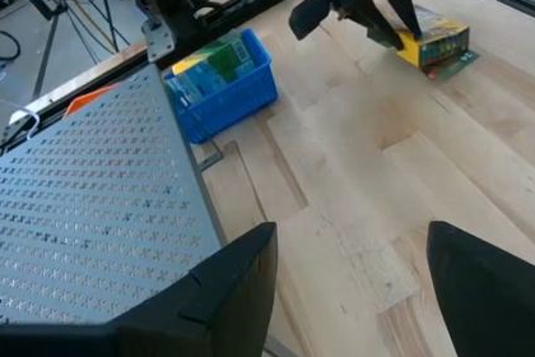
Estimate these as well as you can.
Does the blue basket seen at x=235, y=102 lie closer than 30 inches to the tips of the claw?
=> Yes
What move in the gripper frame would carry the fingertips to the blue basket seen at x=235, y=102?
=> 4.4 inches to the left / 1.7 inches down / 15.7 inches forward
